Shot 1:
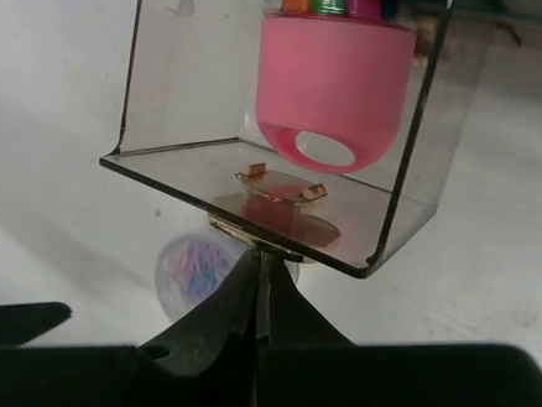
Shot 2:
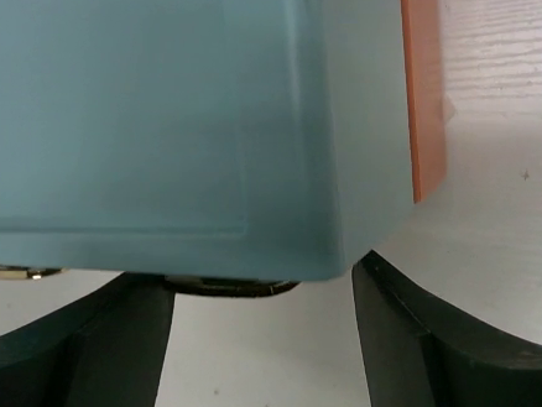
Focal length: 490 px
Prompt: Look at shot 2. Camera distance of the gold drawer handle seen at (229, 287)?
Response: approx. 12.1 centimeters

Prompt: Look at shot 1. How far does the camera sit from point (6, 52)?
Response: approx. 38.3 centimeters

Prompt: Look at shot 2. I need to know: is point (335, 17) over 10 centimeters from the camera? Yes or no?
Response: no

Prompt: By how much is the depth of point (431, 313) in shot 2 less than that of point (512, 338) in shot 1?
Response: 13.1 centimeters

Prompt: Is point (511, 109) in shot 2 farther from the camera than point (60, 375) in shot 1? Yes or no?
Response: yes

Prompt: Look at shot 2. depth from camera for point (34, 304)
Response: approx. 35.3 centimeters

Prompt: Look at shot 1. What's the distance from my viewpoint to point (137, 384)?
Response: approx. 3.6 centimeters

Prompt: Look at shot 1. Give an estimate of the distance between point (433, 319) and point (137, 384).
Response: approx. 22.8 centimeters

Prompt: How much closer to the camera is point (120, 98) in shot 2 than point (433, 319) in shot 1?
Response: 14.6 centimeters

